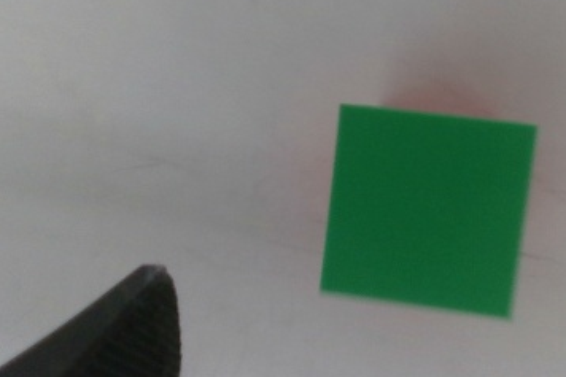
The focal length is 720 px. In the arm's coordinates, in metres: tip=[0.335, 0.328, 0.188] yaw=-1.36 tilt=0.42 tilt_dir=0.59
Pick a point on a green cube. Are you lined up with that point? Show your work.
Green cube: at (430, 212)
Spot straight below the gripper: (423, 261)
Gap right in the image ~ 0.002 m
Gap up in the image ~ 0.012 m
Image right, in the arm's axes = (cos(yaw), sin(yaw)) = (cos(-1.36), sin(-1.36)) = (0.209, -0.978)
Image up, in the arm's axes = (-sin(yaw), cos(yaw)) = (0.978, 0.209)
Move = gap right * image right + gap up * image up = 0.002 * (0.209, -0.978) + 0.012 * (0.978, 0.209) = (0.012, 0.001) m
Target = tip + move = (0.335, 0.328) + (0.012, 0.001) = (0.347, 0.329) m
Length of the move = sqrt(0.012**2 + 0.001**2) = 0.012 m
Lined up (within 0.02 m)? 0.012 < 0.02, so yes
